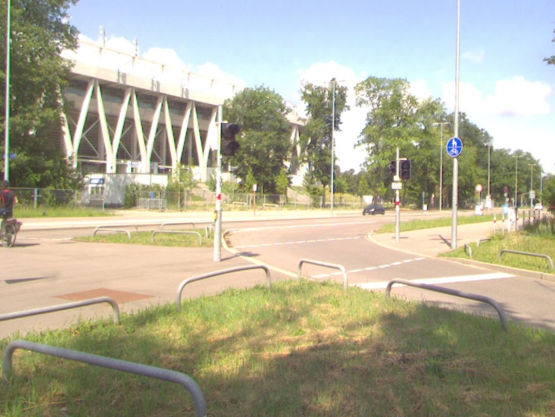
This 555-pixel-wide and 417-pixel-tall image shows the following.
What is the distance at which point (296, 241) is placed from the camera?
21187 mm

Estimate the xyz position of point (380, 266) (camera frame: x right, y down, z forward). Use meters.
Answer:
(2.45, 1.31, 13.14)

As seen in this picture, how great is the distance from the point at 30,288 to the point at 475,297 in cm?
702

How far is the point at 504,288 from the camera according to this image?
994 centimetres

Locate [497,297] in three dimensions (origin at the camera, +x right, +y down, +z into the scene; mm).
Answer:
(3548, 1370, 8802)

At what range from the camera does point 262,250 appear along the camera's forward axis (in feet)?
55.3

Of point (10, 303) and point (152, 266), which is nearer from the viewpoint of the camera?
point (10, 303)

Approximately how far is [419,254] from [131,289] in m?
9.64

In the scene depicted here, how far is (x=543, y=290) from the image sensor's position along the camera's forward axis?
969 centimetres

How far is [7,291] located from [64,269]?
8.13 ft

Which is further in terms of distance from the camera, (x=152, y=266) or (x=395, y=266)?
(x=395, y=266)

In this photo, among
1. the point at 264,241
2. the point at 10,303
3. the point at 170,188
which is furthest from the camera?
the point at 170,188

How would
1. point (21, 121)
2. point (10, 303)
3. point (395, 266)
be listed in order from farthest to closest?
point (21, 121)
point (395, 266)
point (10, 303)

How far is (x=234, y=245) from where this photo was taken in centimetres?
1836

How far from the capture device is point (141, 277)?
10.5 m

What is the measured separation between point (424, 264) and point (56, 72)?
138 feet

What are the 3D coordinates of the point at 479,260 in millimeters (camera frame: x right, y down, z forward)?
(5096, 1268, 13846)

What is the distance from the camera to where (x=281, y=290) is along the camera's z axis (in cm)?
815

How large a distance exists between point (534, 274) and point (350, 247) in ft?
25.6

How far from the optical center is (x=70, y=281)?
33.3 feet

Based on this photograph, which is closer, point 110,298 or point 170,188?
point 110,298

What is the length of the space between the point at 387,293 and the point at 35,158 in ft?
147

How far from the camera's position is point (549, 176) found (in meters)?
33.9
